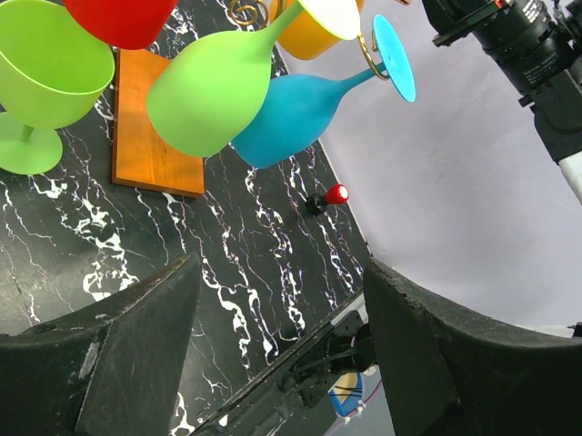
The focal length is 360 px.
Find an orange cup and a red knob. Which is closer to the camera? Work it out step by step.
Orange cup: at (306, 40), depth ≈ 40.1 cm
Red knob: at (338, 194), depth ≈ 63.4 cm
Compare the depths: 40.1 < 63.4
Closer to the camera: orange cup
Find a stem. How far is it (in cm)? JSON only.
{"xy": [23, 136], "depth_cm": 37.3}
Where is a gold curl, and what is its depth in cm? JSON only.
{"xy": [378, 73], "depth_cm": 27.4}
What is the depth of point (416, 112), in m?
0.670
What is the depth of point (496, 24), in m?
0.330
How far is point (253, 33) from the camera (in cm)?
24.9
